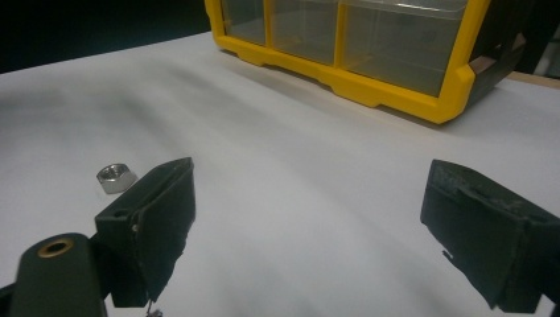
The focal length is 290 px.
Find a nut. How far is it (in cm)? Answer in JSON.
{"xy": [115, 176], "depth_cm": 20.8}
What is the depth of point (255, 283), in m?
0.148
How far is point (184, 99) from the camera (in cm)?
33.3
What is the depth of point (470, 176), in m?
0.074
